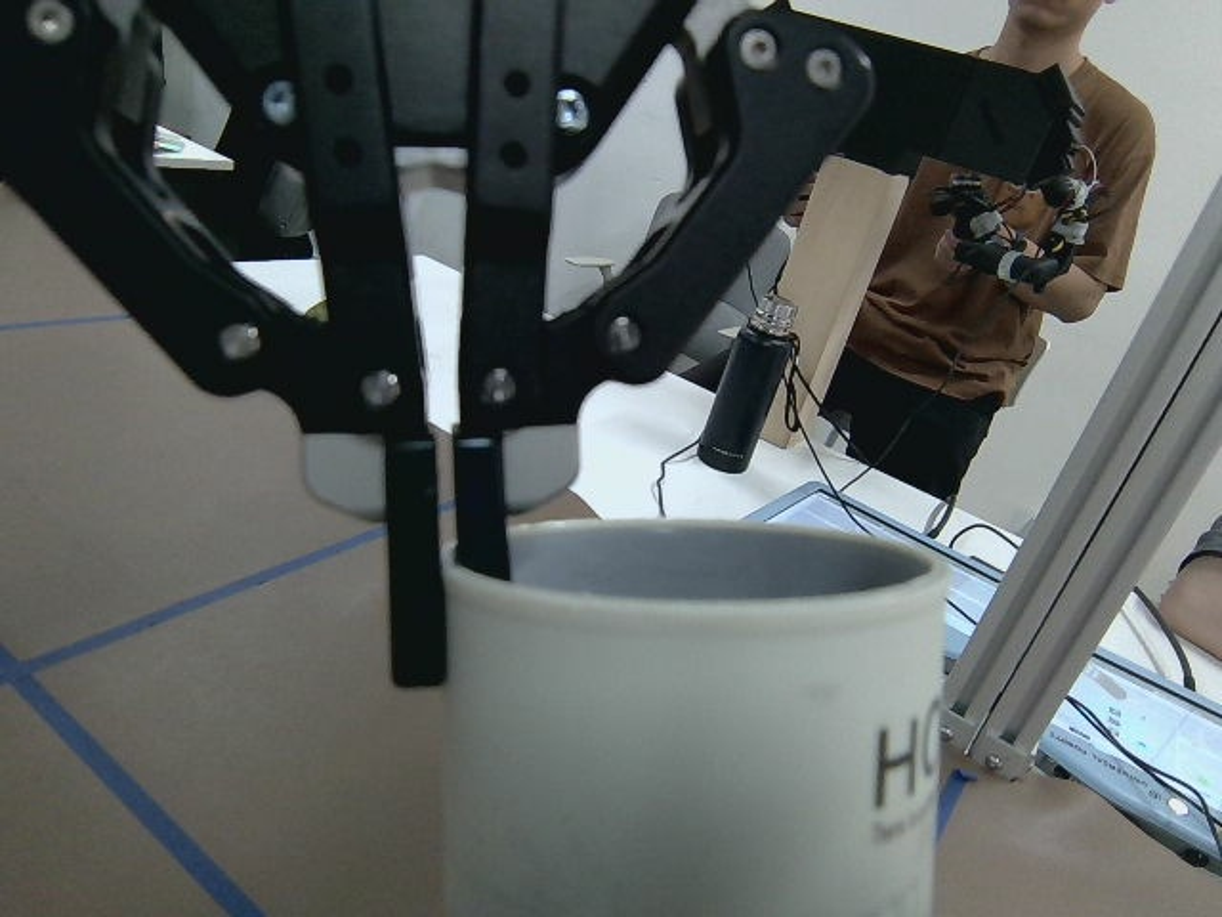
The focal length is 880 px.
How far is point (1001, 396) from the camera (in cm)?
152.7
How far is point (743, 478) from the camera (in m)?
1.143
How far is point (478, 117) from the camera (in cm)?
12.3
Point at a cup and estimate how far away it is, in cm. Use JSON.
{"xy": [694, 707], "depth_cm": 11.6}
